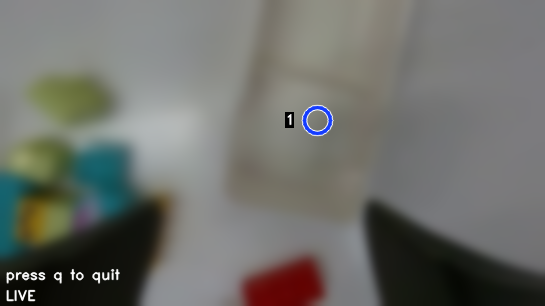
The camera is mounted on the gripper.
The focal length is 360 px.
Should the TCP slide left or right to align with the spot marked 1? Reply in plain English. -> That's right.
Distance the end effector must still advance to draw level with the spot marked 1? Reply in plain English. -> 12.9 cm from the fingertips.
